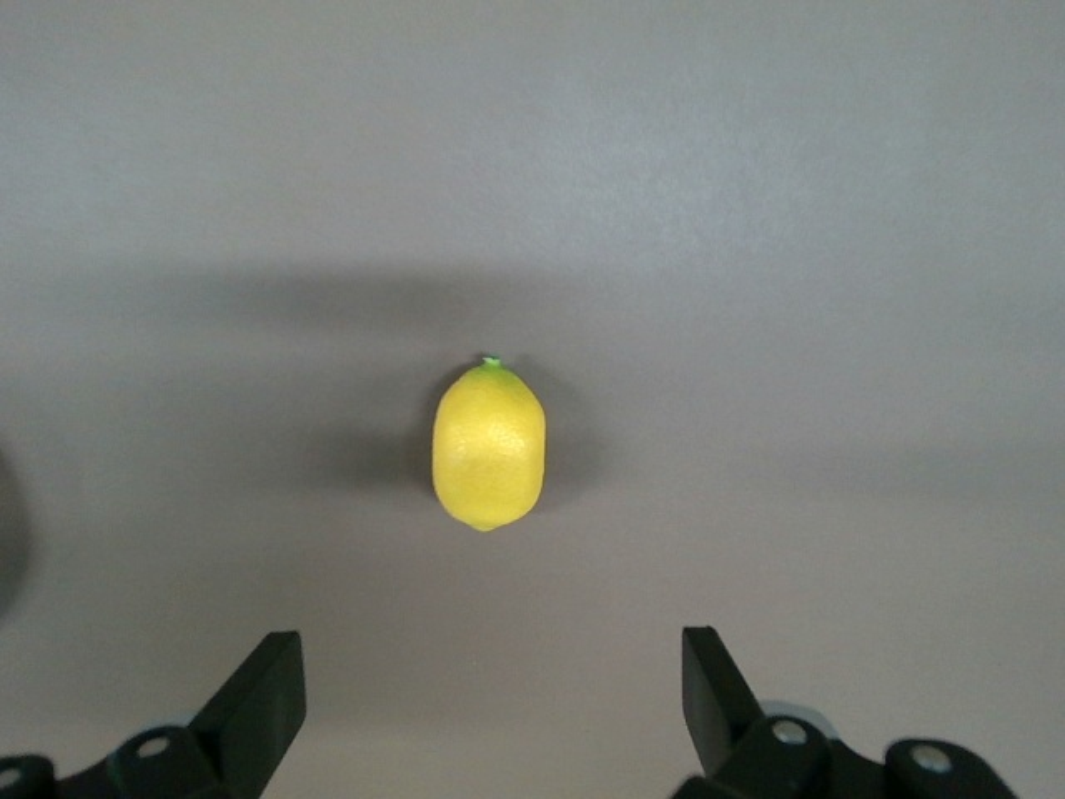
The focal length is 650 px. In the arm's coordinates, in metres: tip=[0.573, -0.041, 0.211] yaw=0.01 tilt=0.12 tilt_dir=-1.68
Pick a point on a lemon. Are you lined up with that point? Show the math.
Lemon: at (490, 448)
Spot straight below the gripper: (515, 444)
Offset right in the picture ≈ -0.012 m
Offset up in the picture ≈ -0.001 m
Picture right, in the arm's axes = (cos(yaw), sin(yaw)) = (cos(0.01), sin(0.01)) = (1.000, 0.010)
Picture up, in the arm's axes = (-sin(yaw), cos(yaw)) = (-0.010, 1.000)
Move = offset right × picture right + offset up × picture up = -0.012 × (1.000, 0.010) + (-0.001) × (-0.010, 1.000) = (-0.012, -0.001) m
Goal = tip + move = (0.573, -0.041) + (-0.012, -0.001) = (0.561, -0.042) m
Distance to move = √((-0.012)² + (-0.001)²) = 0.012 m
Lined up (within 0.02 m)? 0.012 < 0.02, so yes
